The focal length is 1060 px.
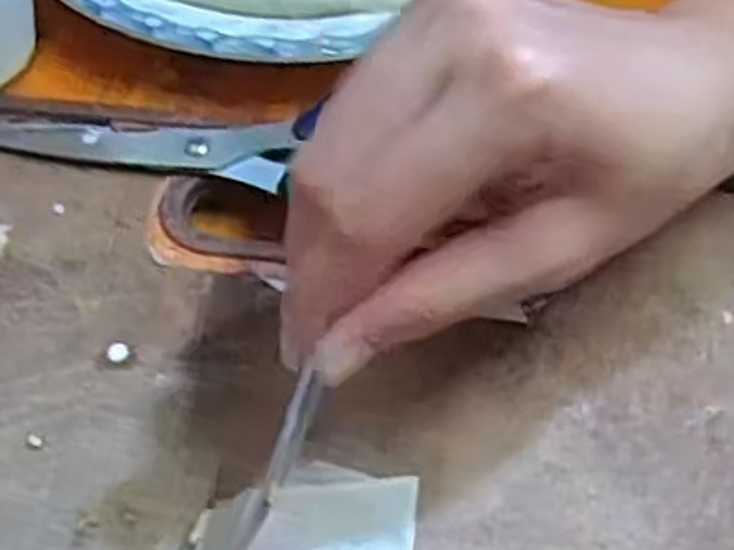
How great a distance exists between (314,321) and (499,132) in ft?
0.190

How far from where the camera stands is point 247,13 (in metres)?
0.381

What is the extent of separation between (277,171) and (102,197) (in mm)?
55

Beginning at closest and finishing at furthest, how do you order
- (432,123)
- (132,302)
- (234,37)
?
(432,123), (132,302), (234,37)

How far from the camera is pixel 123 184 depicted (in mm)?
333

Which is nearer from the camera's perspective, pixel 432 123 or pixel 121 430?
pixel 432 123

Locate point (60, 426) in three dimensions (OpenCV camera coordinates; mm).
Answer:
(-81, 40, 283)

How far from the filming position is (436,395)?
0.289m

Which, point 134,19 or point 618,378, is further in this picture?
point 134,19

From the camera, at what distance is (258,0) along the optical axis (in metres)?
0.381

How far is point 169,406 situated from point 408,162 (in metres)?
0.113

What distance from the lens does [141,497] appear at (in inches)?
10.67

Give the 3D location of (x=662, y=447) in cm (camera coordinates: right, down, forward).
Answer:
(7.8, 4.5, 28.3)

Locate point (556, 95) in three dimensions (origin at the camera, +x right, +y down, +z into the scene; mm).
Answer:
(38, -36, 206)

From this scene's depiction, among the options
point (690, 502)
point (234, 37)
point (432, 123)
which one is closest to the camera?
point (432, 123)

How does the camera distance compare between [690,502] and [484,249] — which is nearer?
[484,249]

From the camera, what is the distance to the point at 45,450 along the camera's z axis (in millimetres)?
278

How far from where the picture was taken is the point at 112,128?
0.342m

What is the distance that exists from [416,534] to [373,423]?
0.031m

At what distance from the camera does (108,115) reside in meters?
0.350

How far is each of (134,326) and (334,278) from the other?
3.95 inches

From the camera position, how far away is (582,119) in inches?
8.29

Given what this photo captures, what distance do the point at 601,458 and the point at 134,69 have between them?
219 mm
